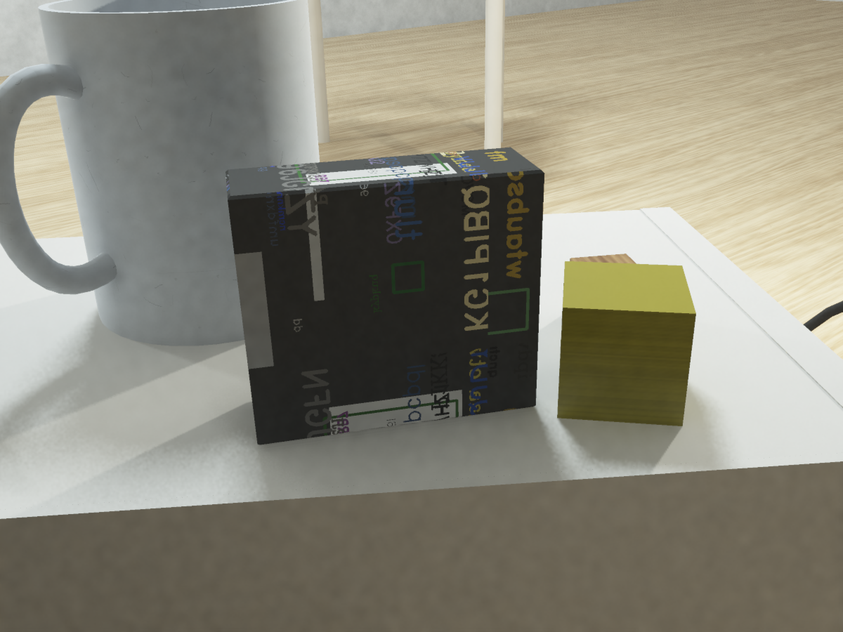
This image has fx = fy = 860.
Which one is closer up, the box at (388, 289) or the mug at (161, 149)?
the box

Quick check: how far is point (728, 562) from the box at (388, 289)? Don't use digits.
one hundred twenty-six millimetres

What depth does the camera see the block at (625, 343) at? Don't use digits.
two hundred forty-seven millimetres

